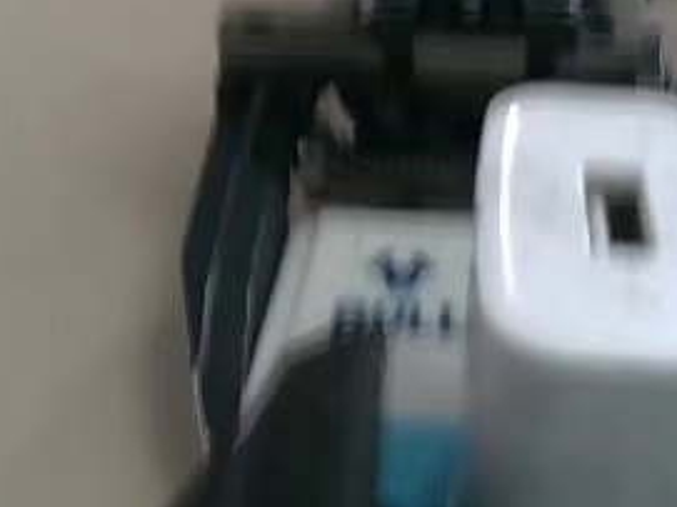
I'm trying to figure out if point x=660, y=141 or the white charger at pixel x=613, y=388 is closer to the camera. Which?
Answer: The white charger at pixel x=613, y=388.
